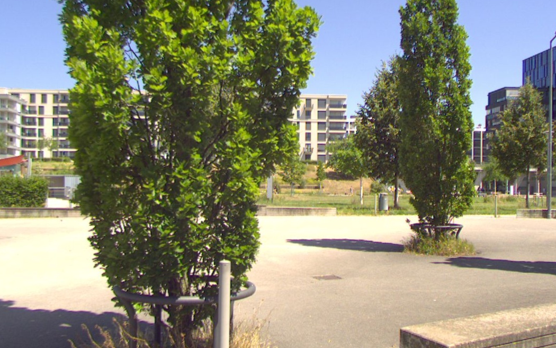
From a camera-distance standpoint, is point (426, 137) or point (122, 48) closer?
point (122, 48)

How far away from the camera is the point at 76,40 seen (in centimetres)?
380

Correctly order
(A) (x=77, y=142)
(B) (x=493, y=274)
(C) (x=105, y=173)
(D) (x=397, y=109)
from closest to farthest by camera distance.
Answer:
(A) (x=77, y=142) → (C) (x=105, y=173) → (B) (x=493, y=274) → (D) (x=397, y=109)

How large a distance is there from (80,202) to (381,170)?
25.5 metres

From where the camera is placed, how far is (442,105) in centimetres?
1368

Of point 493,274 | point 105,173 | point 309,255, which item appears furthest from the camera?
point 309,255

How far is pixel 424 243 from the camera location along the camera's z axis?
12.3m

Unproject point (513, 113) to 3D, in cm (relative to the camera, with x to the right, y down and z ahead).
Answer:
(1457, -361, 3285)

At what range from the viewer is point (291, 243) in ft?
45.6

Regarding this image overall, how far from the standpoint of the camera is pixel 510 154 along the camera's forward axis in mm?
32928

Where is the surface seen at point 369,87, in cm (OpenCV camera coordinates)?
(513, -469, 2981)

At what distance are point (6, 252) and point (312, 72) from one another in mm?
9517

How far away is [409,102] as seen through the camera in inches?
499

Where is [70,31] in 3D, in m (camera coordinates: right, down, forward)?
(-1.50, -0.98, 3.76)

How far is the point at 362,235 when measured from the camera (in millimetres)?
15700

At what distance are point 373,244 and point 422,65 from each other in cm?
448

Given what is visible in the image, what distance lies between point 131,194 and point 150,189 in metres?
0.32

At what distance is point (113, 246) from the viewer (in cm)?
407

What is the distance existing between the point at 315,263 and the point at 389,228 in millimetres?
7039

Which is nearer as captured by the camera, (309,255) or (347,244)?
(309,255)

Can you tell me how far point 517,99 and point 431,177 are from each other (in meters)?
24.4

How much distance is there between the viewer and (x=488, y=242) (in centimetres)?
1393

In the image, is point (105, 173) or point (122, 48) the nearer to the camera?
point (122, 48)
